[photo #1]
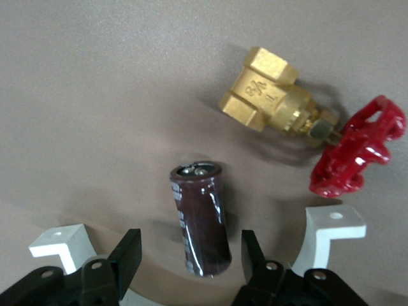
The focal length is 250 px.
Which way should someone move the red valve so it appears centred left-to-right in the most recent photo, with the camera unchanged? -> left
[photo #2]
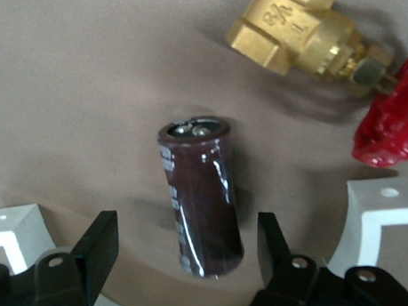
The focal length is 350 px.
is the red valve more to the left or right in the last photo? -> right
